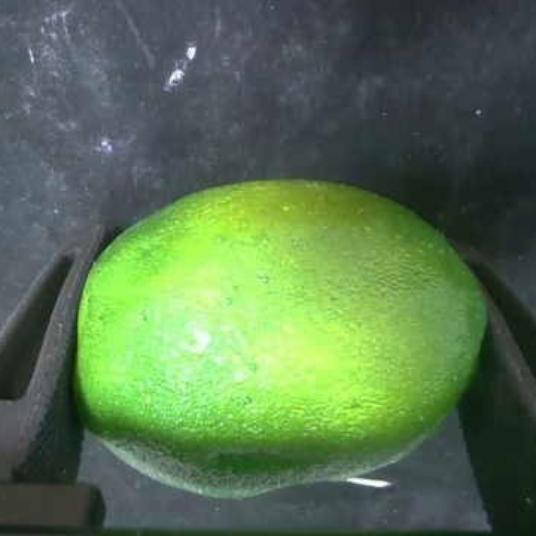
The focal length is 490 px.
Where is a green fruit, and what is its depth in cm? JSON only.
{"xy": [276, 335], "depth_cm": 7.4}
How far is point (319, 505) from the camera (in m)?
0.173
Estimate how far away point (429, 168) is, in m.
0.109
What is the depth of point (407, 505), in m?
0.169
